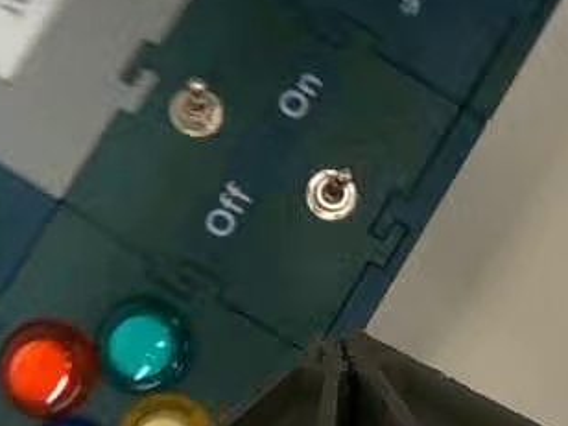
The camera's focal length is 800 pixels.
Euclidean distance point (11, 179) to the top switch seen at (196, 109):
6.7 centimetres
depth reading for the white label seen at (15, 2):
27.5 centimetres
the top switch seen at (196, 109) distance from lens:
27.4 centimetres
point (72, 395) distance from viewpoint:
26.1 centimetres
